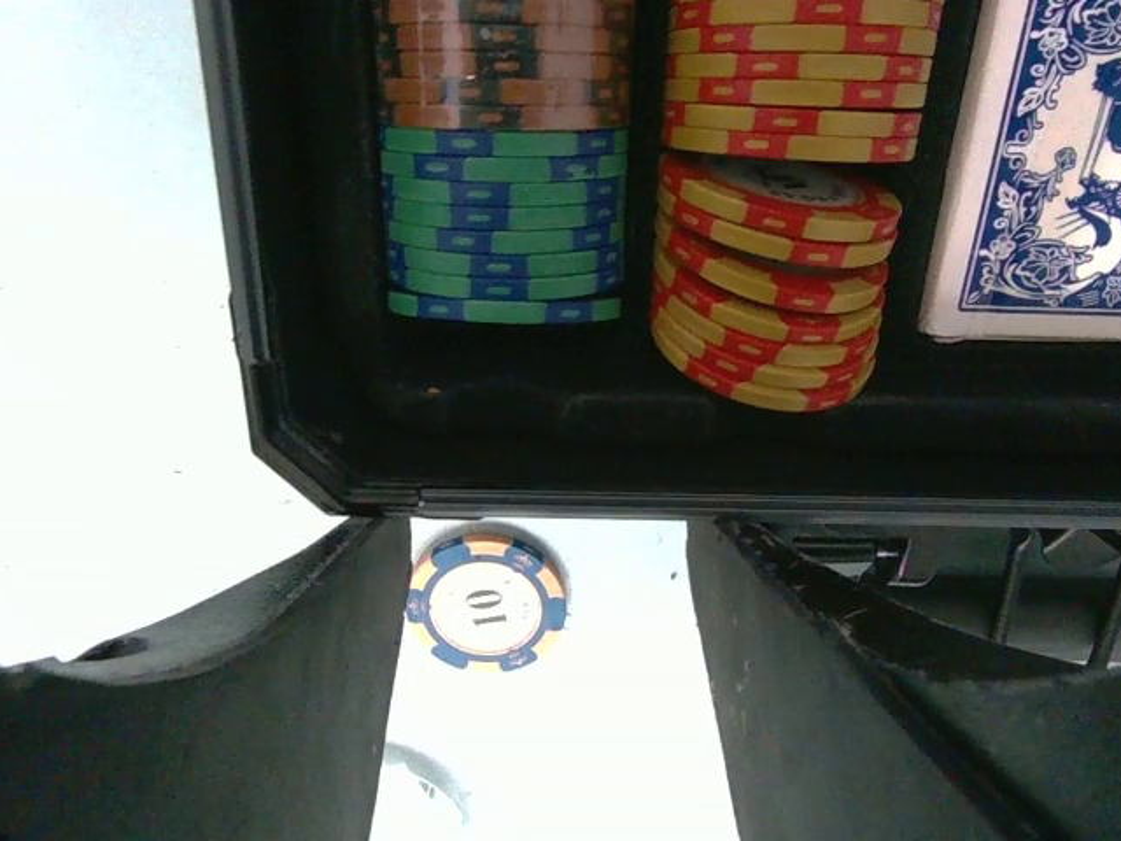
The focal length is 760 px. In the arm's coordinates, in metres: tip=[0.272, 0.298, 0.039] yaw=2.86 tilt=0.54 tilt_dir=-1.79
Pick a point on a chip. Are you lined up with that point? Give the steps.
Chip: pixel (486, 600)
Going straight down, the gripper lands at: (553, 458)
Error right in the picture ≈ -0.017 m
Error up in the picture ≈ -0.039 m
Picture right, in the arm's axes = (cos(yaw), sin(yaw)) = (cos(2.86), sin(2.86)) = (-0.961, 0.278)
Picture up, in the arm's axes = (-sin(yaw), cos(yaw)) = (-0.278, -0.961)
Move = error right × picture right + error up × picture up = -0.017 × (-0.961, 0.278) + (-0.039) × (-0.278, -0.961) = (0.027, 0.033) m
Target = tip + move = (0.272, 0.298) + (0.027, 0.033) = (0.299, 0.331) m
Length of the move = √(0.027² + 0.033²) = 0.043 m
Lined up (within 0.02 m)? 0.043 ≥ 0.02, so no
